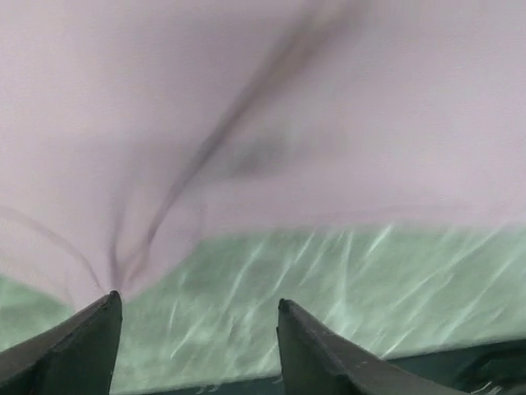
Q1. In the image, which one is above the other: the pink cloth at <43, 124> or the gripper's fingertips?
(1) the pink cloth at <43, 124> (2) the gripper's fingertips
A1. (1)

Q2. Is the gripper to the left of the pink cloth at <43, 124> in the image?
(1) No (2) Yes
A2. (1)

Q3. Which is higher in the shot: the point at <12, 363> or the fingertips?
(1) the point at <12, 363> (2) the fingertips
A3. (2)

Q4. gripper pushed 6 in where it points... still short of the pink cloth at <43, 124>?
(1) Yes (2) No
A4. (2)

